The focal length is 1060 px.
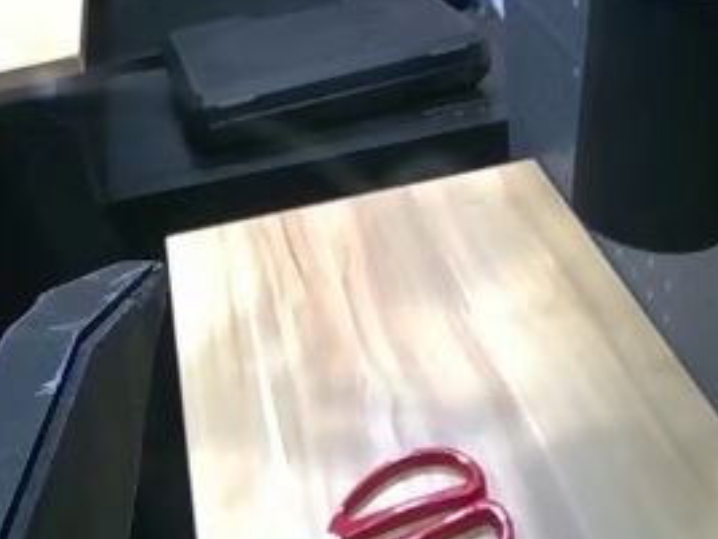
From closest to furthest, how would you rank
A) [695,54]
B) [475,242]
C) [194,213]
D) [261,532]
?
[695,54] → [261,532] → [475,242] → [194,213]

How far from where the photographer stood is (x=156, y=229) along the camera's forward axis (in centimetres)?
105.7

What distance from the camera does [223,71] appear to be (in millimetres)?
1136

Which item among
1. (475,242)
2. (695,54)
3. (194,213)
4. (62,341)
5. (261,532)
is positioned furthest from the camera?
(194,213)

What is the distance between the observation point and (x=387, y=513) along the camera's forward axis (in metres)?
0.545

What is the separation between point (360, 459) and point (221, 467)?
77 mm

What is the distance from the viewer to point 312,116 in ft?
3.604

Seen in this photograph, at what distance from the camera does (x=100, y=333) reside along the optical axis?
0.107 meters

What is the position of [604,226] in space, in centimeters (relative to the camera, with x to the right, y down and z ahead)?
(8.7, -1.5, 37.6)

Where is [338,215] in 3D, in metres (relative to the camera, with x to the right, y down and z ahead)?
(-0.016, -0.040, 0.792)

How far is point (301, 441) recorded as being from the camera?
600mm

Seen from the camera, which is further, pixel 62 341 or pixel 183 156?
pixel 183 156

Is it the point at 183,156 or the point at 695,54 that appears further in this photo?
the point at 183,156

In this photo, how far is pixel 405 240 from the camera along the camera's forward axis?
2.476 ft

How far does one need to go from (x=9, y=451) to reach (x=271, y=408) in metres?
0.540

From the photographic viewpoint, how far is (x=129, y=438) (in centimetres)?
11.3

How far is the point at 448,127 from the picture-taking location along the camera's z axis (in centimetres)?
110.3

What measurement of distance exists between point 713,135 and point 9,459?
0.300 meters

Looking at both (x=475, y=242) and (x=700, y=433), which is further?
(x=475, y=242)

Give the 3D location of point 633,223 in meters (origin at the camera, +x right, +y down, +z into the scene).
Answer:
(0.096, -0.016, 0.369)

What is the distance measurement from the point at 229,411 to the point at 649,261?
0.874ft

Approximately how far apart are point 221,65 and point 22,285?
1.090 ft

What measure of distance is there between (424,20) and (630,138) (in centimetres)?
87.3
